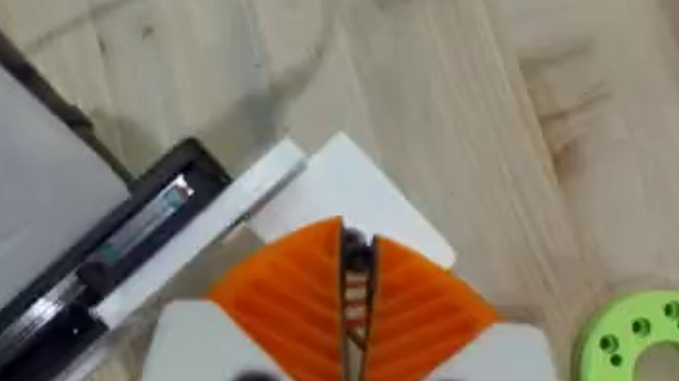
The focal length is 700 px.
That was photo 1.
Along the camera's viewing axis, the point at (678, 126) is 0.403 metres out.
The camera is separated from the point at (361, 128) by 0.398 metres.
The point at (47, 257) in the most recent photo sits 0.183 metres from the camera.
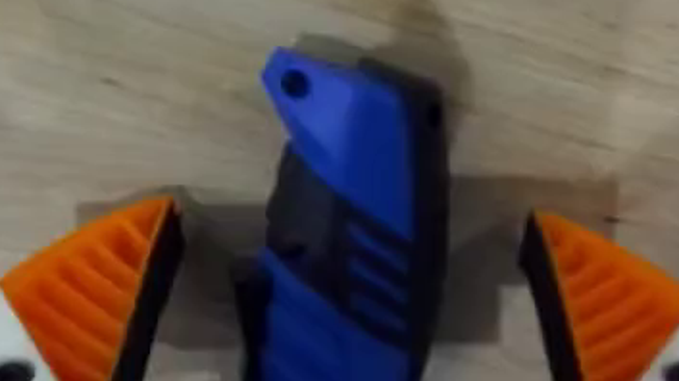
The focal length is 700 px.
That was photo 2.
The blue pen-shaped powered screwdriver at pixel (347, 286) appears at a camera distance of 0.173 metres.
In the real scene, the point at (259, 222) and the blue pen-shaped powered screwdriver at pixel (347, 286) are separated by 0.044 metres, point to point.
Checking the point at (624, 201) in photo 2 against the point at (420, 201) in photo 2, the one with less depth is the point at (420, 201) in photo 2.
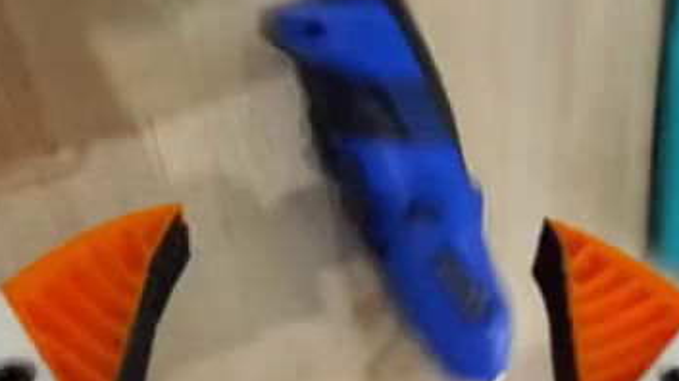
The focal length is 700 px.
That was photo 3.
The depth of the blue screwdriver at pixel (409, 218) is 0.267 metres.
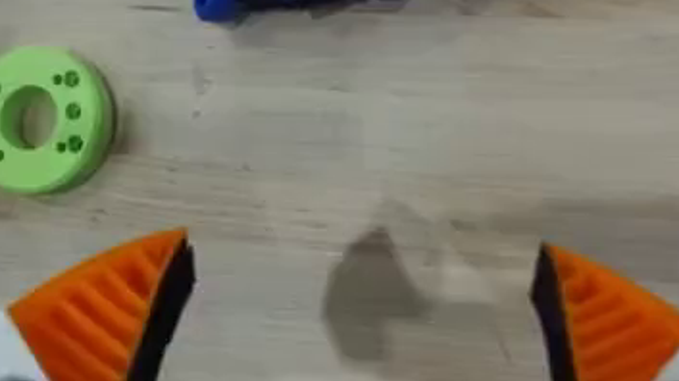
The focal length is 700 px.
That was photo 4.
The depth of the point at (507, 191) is 0.382 metres.
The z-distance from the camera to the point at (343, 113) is 0.402 metres.
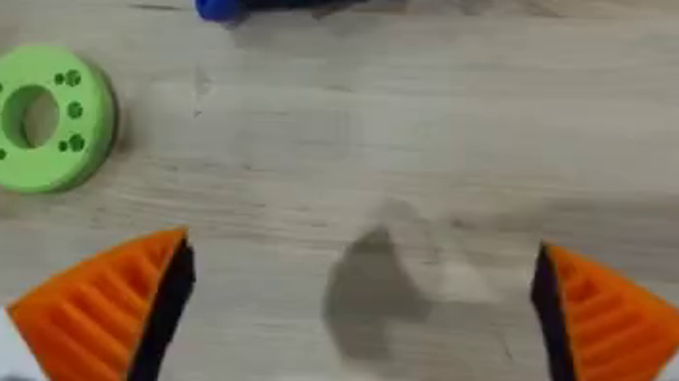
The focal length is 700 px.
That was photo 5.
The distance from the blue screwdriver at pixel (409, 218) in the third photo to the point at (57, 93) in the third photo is 0.131 metres.
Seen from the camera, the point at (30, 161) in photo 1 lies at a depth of 0.164 metres.
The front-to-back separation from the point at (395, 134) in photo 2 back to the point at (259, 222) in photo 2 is 0.040 metres.
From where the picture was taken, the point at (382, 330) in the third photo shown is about 0.334 metres away.
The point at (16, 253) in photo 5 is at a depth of 0.429 metres.
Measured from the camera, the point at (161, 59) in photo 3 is 0.236 metres away.
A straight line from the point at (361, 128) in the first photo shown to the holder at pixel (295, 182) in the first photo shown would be 0.190 metres long.
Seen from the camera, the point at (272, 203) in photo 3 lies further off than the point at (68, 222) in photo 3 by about 0.041 metres.
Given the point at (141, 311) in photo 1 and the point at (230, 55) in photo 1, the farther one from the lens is the point at (230, 55) in photo 1.
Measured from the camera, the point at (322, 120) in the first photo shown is 0.398 metres away.
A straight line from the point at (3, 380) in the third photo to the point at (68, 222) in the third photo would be 0.098 metres long.
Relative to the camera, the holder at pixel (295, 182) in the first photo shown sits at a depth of 0.212 metres.
